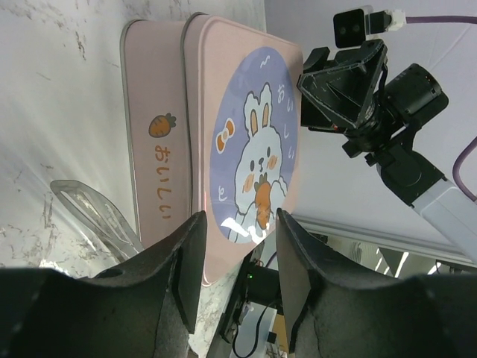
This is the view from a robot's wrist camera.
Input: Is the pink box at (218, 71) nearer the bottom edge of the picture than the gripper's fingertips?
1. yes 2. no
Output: 2
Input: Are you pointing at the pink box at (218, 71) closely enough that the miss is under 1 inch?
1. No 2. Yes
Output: 1
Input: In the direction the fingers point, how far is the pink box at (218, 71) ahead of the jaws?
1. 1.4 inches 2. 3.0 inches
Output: 2
